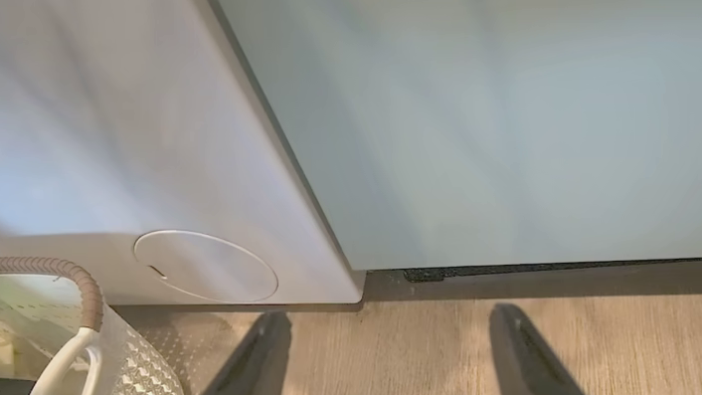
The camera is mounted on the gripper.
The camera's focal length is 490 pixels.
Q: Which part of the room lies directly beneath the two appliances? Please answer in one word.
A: Floor
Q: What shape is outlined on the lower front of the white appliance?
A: A circular outline
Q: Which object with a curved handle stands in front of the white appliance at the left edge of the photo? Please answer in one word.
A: Basket
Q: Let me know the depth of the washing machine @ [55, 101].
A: Around 26.5 centimeters.
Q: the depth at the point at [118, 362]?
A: Around 32.7 centimeters.
